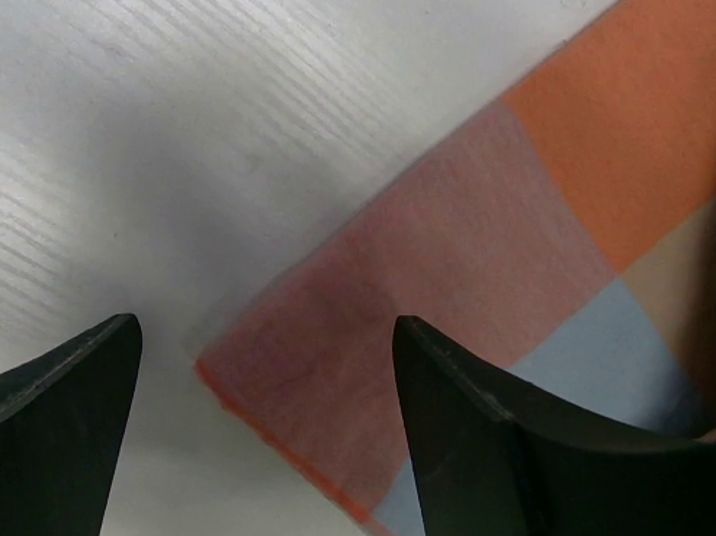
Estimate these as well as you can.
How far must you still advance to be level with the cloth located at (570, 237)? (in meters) 0.025 meters
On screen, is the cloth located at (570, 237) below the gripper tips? no
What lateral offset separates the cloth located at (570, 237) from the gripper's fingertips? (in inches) 3.3 inches right
